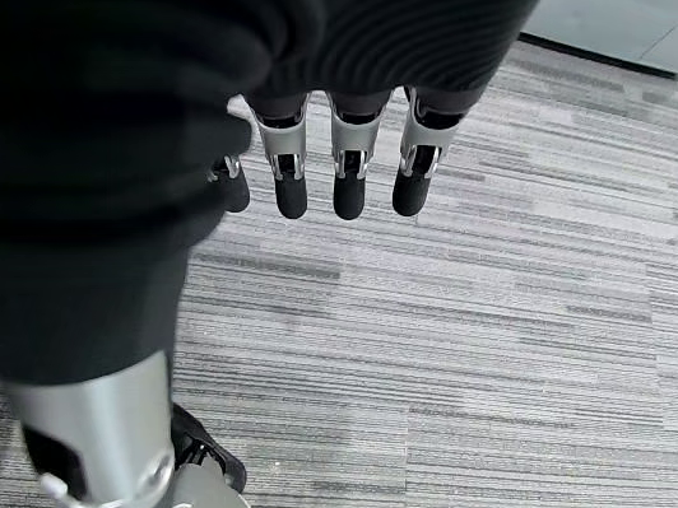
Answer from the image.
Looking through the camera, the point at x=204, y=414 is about 0.532 metres away.
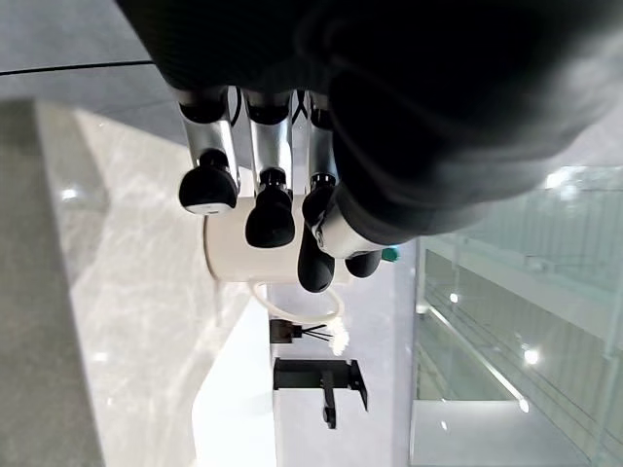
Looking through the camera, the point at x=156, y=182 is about 0.177 metres away.
